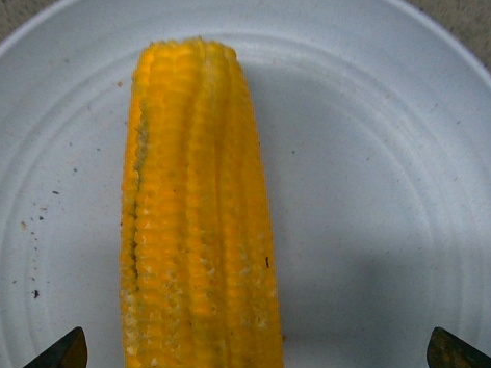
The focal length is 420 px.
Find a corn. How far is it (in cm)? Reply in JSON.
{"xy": [199, 303], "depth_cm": 11.0}
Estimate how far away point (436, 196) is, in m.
0.156
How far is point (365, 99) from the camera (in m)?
0.156
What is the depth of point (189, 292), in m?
0.110
